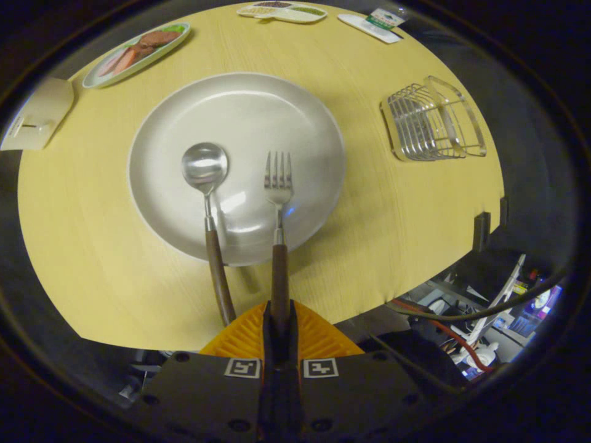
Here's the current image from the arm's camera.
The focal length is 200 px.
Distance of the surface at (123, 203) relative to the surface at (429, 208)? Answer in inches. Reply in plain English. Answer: The actual distance between the surface at (429, 208) and the surface at (123, 203) is close to 15.3in.
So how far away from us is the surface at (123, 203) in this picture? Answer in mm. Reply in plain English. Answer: The distance from the camera to the surface at (123, 203) is 170mm.
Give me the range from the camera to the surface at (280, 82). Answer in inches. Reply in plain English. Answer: In camera coordinates, the surface at (280, 82) has a depth of 6.2in.
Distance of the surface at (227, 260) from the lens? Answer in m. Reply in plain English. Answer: The estimated depth of the surface at (227, 260) from the camera is 0.172m.
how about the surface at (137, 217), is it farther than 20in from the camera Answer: No.
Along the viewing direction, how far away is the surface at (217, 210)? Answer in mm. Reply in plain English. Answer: In camera coordinates, the surface at (217, 210) has a depth of 186mm.
